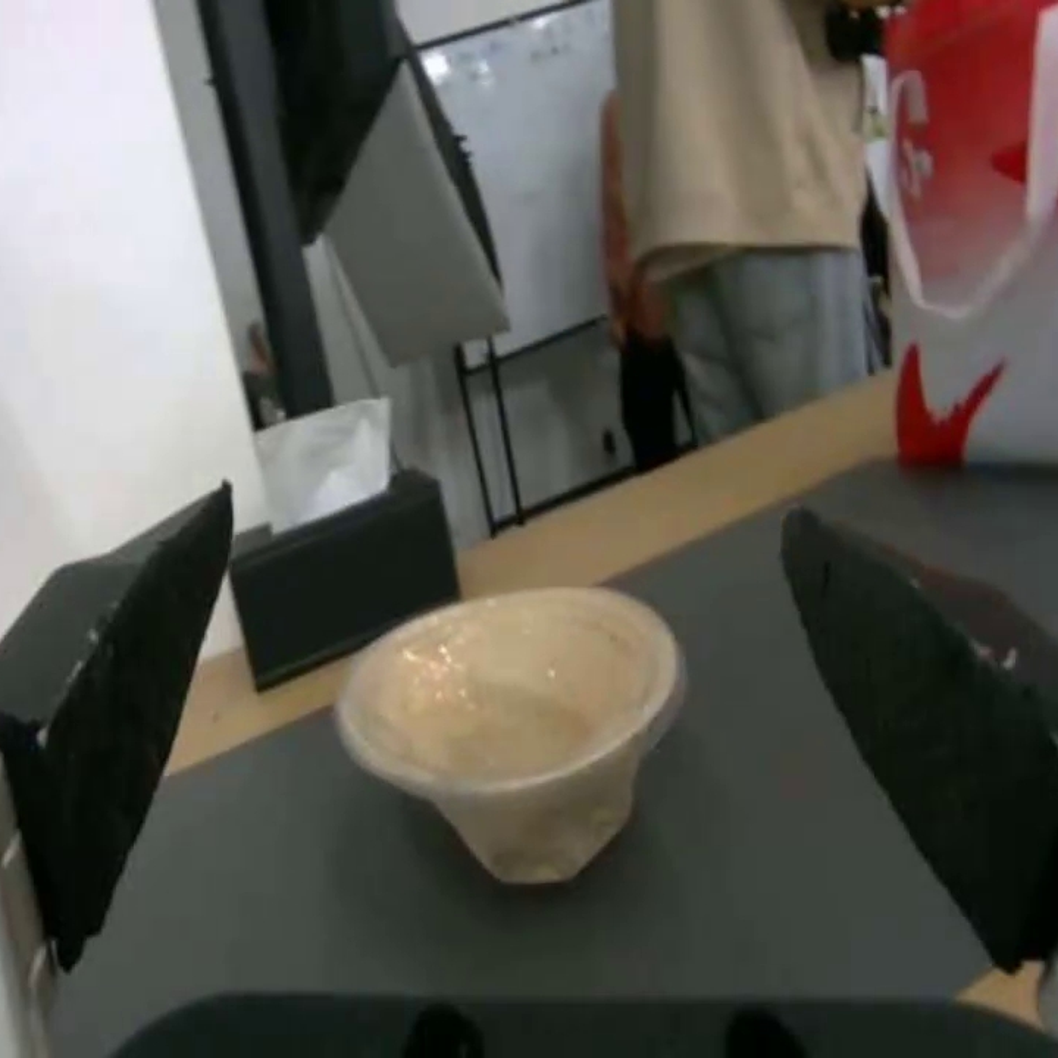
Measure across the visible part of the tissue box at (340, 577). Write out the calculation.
Actual span ~ 19.7 cm
Edge pixels: (240, 617), (450, 535)
Apparent span = sqrt((450 - 240)**2 + (617 - 535)**2) = 225 px
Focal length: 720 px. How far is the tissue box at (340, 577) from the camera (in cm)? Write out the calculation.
Depth = focal length * actual span / apparent span = 720 * 19.7 / 225 = 63.0 cm
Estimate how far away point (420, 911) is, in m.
0.346
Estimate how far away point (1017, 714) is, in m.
0.077
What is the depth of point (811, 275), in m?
1.137
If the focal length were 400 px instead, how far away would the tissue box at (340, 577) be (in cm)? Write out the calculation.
Depth = focal length * actual span / apparent span = 400 * 19.7 / 225 = 35.0 cm
